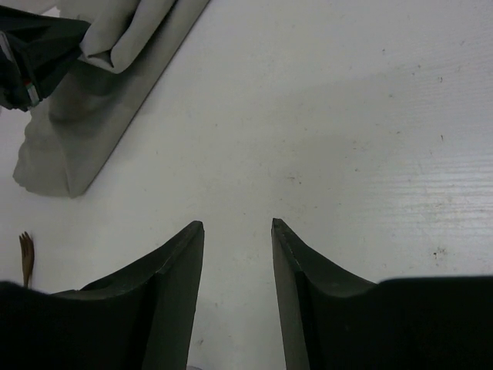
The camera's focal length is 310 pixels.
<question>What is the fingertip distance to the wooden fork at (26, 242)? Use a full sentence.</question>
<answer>Measured at the fingertips, my distance to the wooden fork at (26, 242) is 42.1 cm.</answer>
